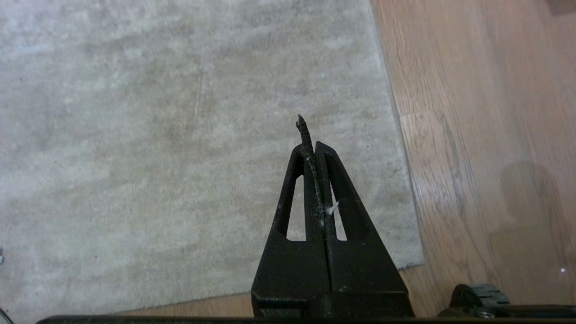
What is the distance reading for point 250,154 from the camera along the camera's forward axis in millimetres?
684

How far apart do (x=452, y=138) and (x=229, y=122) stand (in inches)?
20.65

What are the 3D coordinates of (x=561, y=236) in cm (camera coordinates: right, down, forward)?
(59.3, 14.9, 63.0)

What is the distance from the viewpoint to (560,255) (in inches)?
24.57

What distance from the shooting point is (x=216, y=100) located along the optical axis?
2.327 ft

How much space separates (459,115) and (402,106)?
0.435 feet

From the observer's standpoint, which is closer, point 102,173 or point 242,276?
point 242,276

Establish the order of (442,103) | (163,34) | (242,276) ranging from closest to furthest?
(242,276)
(442,103)
(163,34)

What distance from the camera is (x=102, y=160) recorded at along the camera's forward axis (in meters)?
0.700

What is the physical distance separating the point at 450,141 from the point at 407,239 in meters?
0.250

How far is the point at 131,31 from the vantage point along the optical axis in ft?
2.457

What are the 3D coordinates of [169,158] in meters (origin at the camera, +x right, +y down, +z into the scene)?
(-0.281, -0.021, 0.693)

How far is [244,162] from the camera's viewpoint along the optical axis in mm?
682

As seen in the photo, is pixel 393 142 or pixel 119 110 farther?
pixel 119 110

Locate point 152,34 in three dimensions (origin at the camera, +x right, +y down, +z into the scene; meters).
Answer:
(-0.349, -0.342, 0.745)

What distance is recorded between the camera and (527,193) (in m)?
0.648

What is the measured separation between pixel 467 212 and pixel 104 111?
0.892m

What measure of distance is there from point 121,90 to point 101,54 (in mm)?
118

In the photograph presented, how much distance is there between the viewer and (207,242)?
25.94 inches

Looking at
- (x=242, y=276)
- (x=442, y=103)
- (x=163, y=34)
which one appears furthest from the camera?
(x=163, y=34)

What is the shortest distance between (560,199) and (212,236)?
77.8 centimetres

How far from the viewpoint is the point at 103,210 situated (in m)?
0.684
